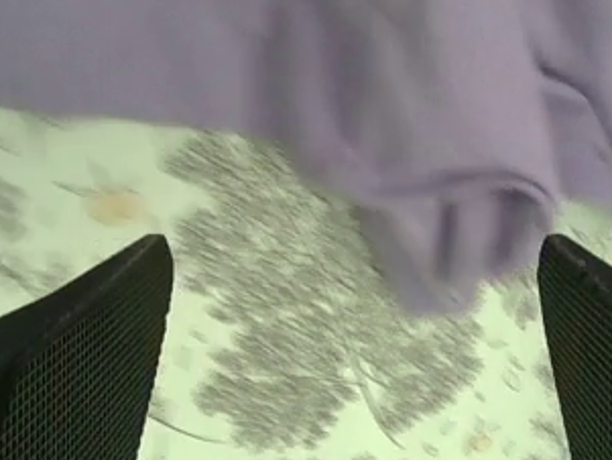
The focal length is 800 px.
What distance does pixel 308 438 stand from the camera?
0.312 m

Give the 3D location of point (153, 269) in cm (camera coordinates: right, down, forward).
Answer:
(-2.6, 0.6, 13.8)

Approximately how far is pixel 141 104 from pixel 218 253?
0.057 meters

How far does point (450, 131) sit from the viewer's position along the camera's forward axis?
0.845 ft

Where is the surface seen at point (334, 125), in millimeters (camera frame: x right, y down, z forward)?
(9, -33, 249)

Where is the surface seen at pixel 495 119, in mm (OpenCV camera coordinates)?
(63, -37, 259)

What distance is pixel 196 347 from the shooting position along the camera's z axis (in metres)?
0.280

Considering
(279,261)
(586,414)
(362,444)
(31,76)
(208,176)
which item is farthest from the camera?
(362,444)

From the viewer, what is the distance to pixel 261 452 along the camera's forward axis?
31.0 centimetres

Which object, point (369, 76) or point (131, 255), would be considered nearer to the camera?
point (131, 255)

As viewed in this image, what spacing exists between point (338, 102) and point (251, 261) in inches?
2.40

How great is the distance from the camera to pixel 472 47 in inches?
9.61

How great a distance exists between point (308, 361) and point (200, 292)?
0.164 ft

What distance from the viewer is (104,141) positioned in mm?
238

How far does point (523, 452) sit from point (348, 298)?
118mm

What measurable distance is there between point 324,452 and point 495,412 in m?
0.070

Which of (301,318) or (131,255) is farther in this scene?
(301,318)

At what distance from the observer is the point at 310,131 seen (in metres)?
0.248

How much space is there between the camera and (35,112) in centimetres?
23.0

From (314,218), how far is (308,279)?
0.077 ft

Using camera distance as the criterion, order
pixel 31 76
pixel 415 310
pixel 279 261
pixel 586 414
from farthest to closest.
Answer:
pixel 415 310, pixel 279 261, pixel 31 76, pixel 586 414

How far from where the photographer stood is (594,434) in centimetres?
11.5

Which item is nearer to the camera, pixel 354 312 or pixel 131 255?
pixel 131 255
